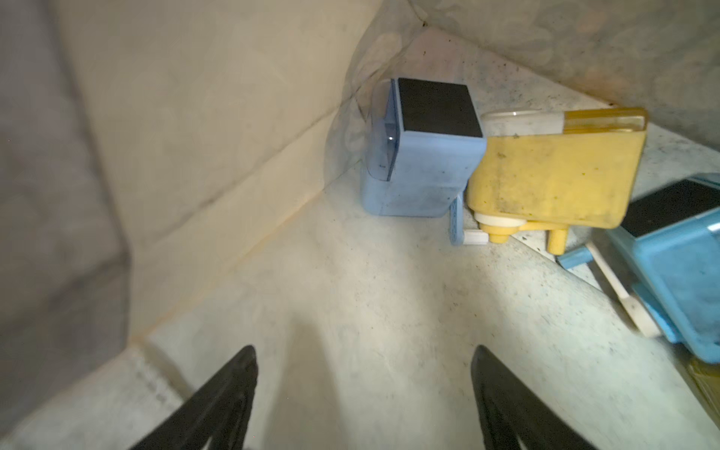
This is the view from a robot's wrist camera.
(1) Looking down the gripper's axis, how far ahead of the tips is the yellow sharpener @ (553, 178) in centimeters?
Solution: 9.4 cm
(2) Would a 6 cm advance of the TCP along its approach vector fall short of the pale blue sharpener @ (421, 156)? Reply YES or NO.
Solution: YES
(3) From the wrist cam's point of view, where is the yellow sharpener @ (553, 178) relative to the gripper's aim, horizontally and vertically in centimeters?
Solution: Right: 12.2 cm and up: 3.8 cm
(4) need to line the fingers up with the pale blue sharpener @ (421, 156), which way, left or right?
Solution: Right
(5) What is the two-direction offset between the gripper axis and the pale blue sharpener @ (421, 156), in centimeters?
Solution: Right: 3.3 cm and up: 5.4 cm
